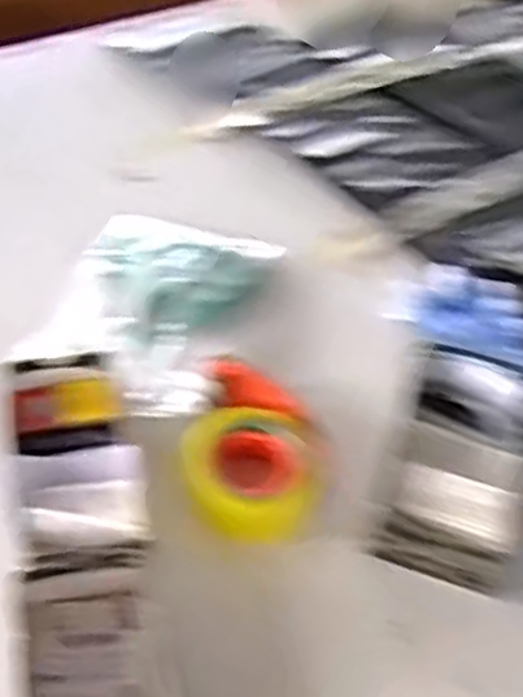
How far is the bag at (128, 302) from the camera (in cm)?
93.0
